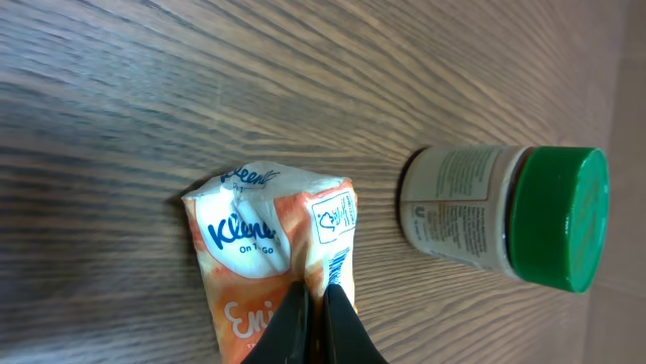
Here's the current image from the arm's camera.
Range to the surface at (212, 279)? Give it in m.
0.108

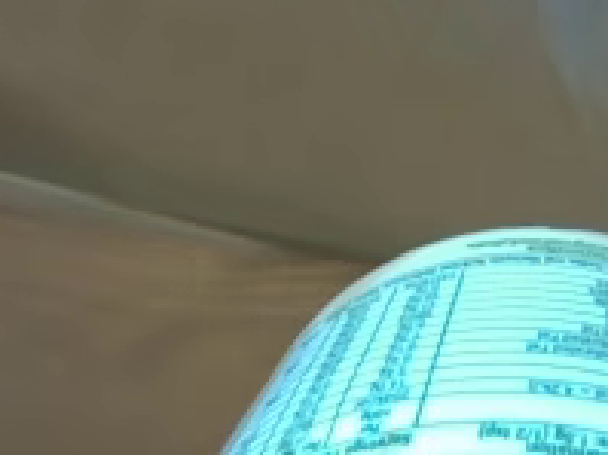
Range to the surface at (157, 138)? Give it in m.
0.551

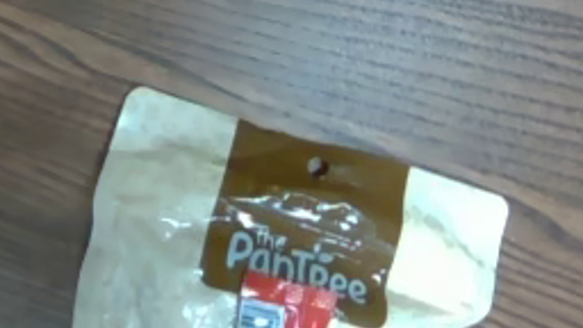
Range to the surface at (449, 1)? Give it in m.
0.295

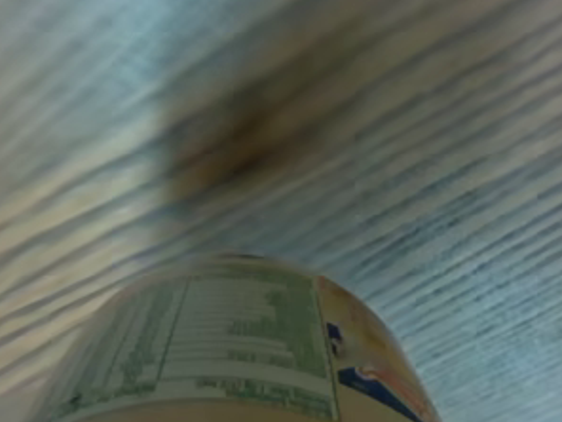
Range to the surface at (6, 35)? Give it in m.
0.155

